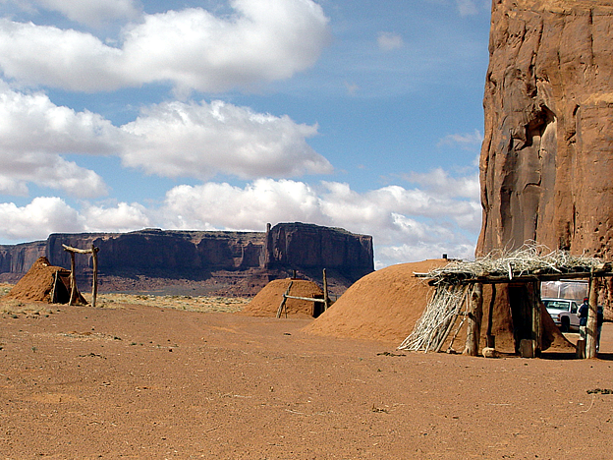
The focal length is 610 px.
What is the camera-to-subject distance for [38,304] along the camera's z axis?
82.3 feet

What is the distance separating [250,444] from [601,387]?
625cm

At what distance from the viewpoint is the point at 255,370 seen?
1026 centimetres

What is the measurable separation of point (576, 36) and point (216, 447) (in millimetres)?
36444

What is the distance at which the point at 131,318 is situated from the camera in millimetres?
21532

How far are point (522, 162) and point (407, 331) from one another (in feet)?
100

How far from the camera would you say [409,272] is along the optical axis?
17.6 meters

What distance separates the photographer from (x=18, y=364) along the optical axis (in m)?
9.49

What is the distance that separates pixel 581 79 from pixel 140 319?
92.3 ft

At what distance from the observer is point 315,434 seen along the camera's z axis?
6267mm

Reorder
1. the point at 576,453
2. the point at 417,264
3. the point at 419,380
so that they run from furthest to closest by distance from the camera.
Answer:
the point at 417,264 → the point at 419,380 → the point at 576,453

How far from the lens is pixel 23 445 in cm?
542

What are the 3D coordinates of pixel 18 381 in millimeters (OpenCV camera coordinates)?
(-3875, 2041, 8140)

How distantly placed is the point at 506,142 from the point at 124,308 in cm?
2915

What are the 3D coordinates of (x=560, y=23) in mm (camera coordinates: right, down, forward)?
(15329, -12459, 37610)

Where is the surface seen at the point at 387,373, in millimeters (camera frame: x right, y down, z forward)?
(1384, 2461, 10385)

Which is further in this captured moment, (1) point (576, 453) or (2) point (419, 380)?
(2) point (419, 380)

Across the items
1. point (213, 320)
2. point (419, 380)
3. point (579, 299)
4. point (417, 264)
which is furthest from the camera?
point (579, 299)

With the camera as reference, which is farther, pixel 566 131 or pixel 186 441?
pixel 566 131

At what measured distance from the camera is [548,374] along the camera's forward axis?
35.1 feet

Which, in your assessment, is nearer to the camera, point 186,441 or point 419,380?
point 186,441

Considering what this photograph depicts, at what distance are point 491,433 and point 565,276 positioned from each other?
7.74 metres

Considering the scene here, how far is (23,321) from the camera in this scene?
17307mm
